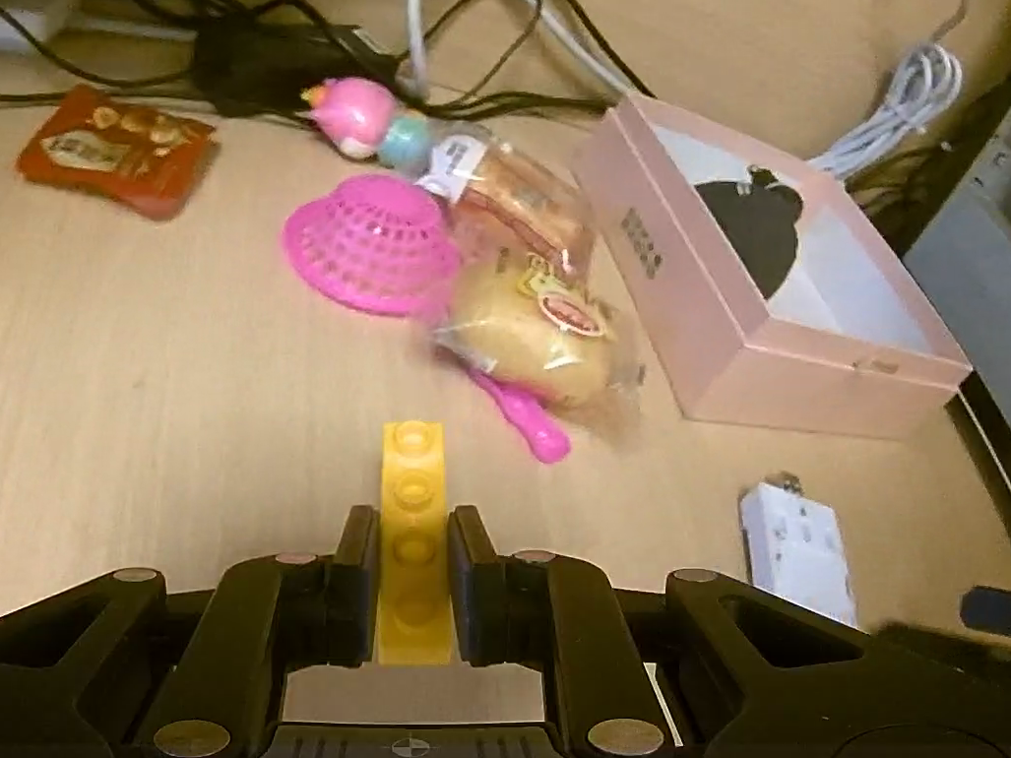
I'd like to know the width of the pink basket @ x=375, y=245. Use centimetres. Around 6.4 centimetres, I'd say.
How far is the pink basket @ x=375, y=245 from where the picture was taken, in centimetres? About 29.5 centimetres.
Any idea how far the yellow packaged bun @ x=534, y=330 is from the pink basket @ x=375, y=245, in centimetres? Straight line: 7.4 centimetres.
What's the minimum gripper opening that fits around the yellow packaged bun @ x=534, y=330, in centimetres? 4.5 centimetres
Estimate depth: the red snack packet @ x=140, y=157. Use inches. 11.8 inches, roughly.
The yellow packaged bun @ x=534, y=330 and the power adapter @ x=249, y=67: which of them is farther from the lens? The power adapter is further.
